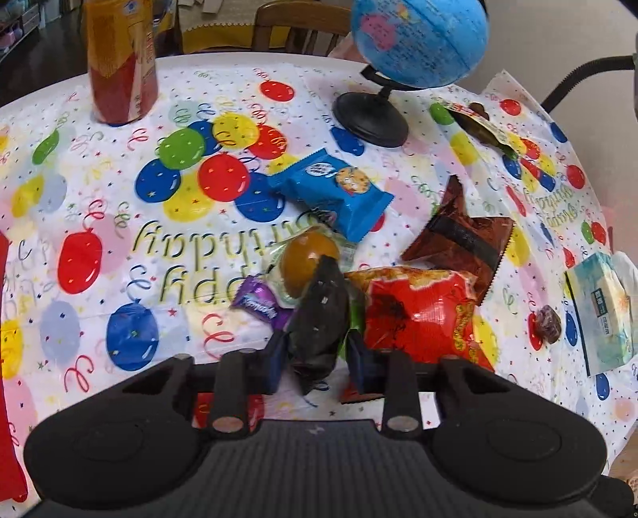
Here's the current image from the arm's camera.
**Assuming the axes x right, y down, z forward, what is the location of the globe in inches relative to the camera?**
(3.4, -7.2, 7.2)

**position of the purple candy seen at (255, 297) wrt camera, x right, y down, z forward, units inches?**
(-1.5, 0.8, 7.4)

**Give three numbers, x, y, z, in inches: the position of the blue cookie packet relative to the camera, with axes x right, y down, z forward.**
(0.7, -2.1, 8.3)

